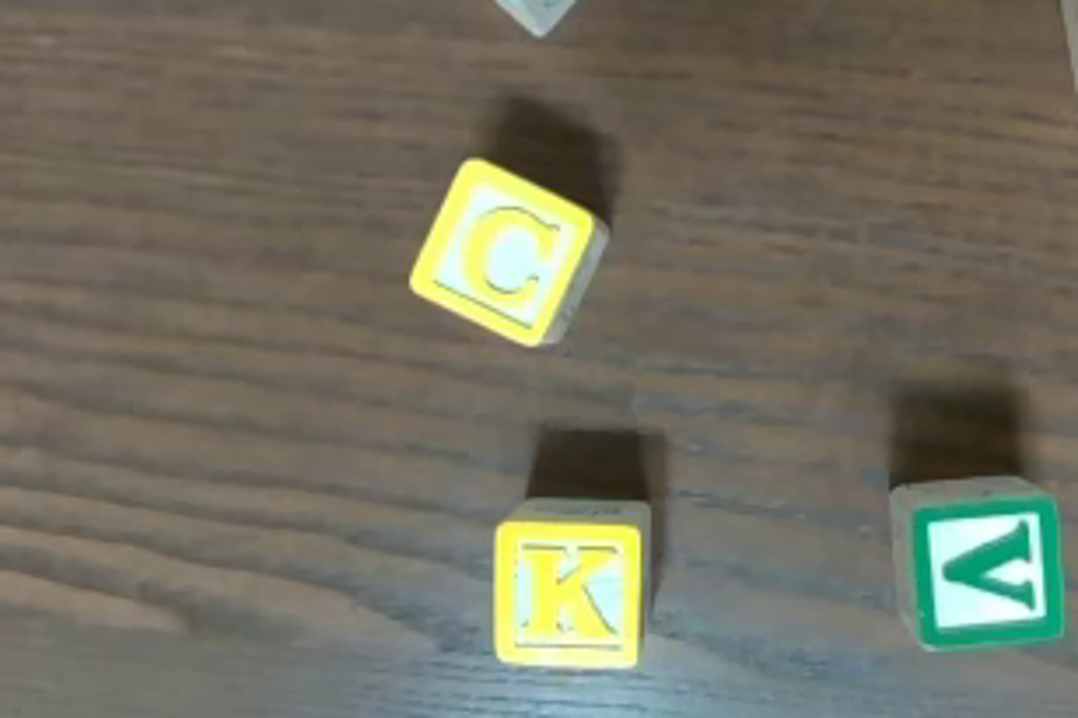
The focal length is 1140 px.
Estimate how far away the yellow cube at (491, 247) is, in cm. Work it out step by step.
Real size ≈ 3.3 cm
Endpoints: (435, 221), (584, 291)
Size in the image = sqrt((584 - 435)^2 + (291 - 221)^2) = 165 px
Depth = focal length * real size / size in the image = 1140 * 3.3 / 165 = 22.8 cm
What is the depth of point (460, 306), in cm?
23.1
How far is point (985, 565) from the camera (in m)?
0.23
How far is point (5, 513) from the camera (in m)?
0.27
